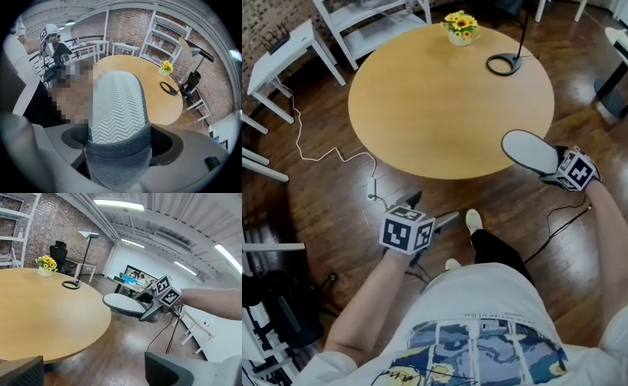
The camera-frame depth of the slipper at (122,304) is 36 centimeters.
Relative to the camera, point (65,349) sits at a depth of 23 centimeters.
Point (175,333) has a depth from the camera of 331 centimeters.
